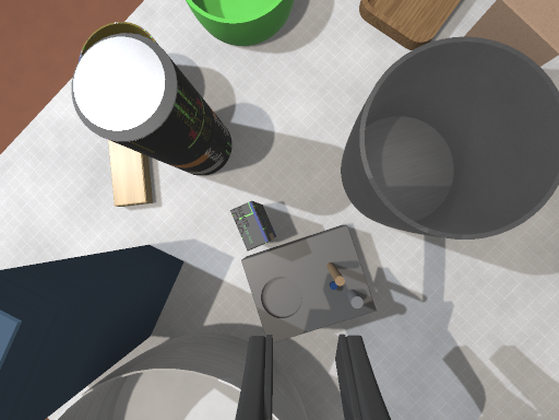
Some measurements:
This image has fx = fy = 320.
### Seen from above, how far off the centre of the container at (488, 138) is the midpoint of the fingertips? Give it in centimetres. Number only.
12.2

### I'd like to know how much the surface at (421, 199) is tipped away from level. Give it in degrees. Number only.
0

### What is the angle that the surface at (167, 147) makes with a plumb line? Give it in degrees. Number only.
0

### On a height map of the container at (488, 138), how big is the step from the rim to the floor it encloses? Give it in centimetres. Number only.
10.8

